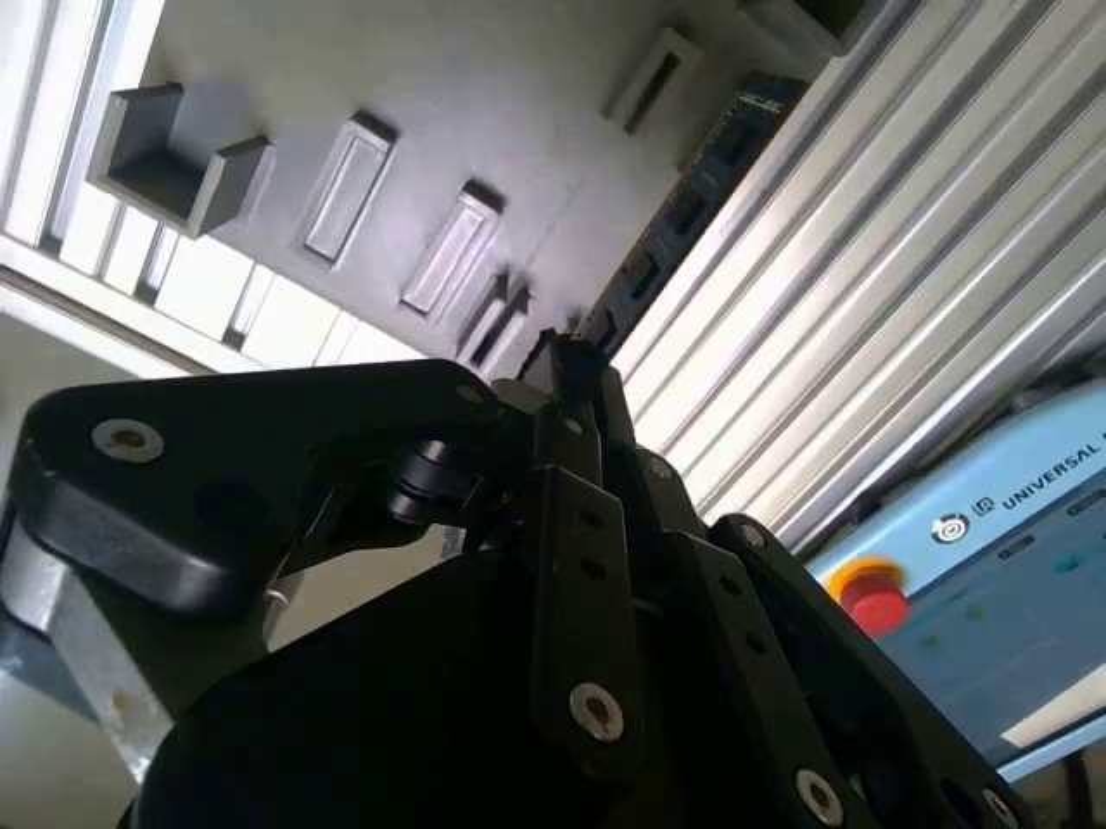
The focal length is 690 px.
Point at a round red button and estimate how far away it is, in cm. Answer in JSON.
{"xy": [873, 600], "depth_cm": 31.7}
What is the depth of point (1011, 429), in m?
0.30
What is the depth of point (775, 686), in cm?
7.5
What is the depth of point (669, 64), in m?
0.24
